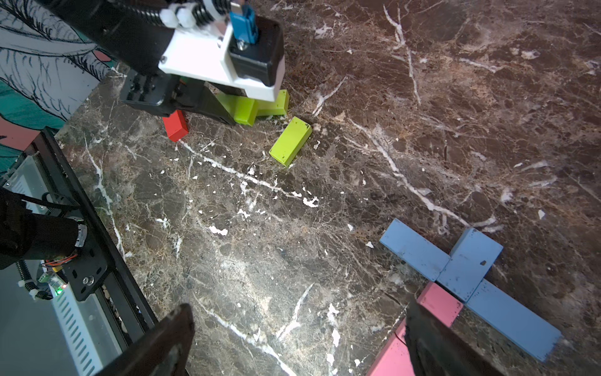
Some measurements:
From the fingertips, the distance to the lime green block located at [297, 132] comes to 228 mm.
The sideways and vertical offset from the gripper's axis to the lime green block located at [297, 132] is 2 mm to the left and 29 mm up.
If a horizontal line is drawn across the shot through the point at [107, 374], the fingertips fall above it.
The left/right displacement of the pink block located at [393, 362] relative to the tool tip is 89 mm to the right.
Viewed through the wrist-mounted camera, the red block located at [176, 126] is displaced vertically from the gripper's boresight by 24 mm up.
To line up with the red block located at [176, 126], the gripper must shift left.
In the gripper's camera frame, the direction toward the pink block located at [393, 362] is down.
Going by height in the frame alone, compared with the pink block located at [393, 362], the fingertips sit higher.
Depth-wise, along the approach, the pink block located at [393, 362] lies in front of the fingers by 48 mm.
